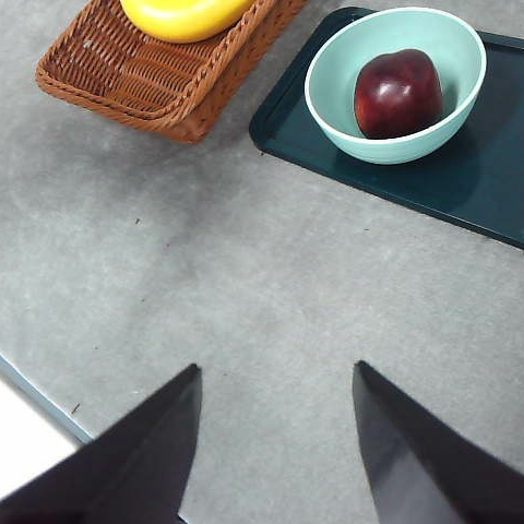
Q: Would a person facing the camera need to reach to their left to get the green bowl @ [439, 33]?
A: yes
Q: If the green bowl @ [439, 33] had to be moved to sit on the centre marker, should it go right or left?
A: left
